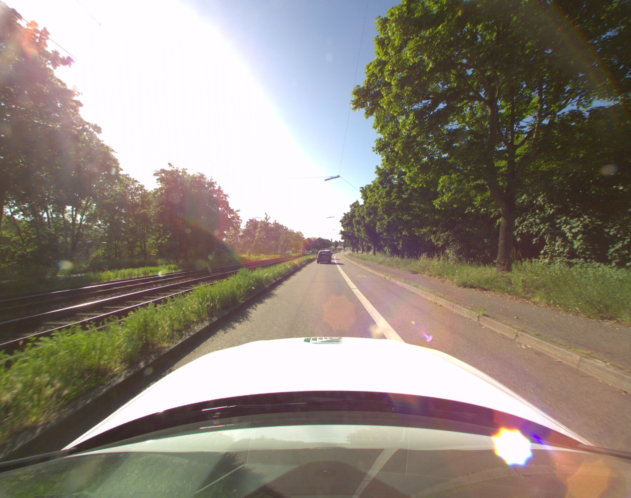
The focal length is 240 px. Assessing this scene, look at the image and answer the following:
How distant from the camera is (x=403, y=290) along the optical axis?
29.3ft

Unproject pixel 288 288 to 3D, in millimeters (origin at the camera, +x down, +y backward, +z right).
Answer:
(1595, -9341, -1225)

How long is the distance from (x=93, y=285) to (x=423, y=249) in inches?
991

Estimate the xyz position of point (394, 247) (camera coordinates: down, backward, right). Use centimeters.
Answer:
(-2, -3859, 1225)

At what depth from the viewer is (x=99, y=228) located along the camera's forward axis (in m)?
28.1

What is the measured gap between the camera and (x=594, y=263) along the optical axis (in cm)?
911

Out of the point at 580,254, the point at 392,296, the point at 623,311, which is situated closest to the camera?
the point at 623,311

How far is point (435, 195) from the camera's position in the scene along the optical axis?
1750cm

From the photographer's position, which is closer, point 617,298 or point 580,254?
point 617,298

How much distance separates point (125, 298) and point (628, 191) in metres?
17.0

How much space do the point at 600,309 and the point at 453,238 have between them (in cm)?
1682

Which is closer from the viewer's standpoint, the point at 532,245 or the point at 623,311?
the point at 623,311

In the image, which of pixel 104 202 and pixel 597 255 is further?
pixel 104 202

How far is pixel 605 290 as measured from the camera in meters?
4.85

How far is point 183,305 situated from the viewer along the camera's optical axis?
15.2 feet

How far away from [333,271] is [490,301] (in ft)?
35.5

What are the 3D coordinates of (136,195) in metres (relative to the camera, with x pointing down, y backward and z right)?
(-6.80, -31.04, -24.14)

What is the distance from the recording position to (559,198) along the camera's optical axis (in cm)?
1039

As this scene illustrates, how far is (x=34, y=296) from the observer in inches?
292

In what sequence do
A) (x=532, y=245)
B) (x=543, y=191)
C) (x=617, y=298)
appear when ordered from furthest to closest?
(x=532, y=245), (x=543, y=191), (x=617, y=298)

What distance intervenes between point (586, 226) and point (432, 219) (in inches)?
418

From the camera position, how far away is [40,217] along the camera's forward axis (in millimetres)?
21469

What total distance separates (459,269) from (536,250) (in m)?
4.77
